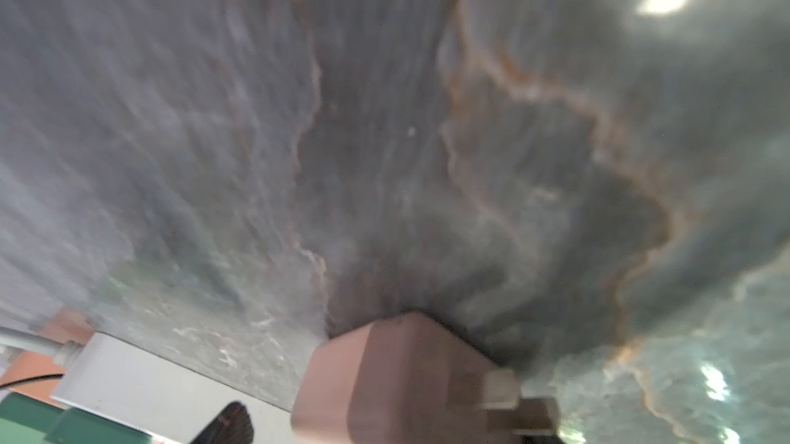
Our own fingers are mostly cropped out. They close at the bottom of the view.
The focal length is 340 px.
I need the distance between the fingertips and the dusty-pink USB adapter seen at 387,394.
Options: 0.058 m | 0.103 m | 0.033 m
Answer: 0.033 m
